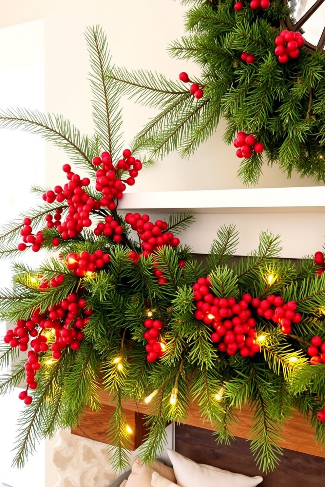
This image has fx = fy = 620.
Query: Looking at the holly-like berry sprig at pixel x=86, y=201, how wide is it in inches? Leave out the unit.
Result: 5.5
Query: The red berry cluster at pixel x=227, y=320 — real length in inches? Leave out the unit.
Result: 4.8
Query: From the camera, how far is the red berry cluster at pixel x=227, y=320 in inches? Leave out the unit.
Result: 33.0
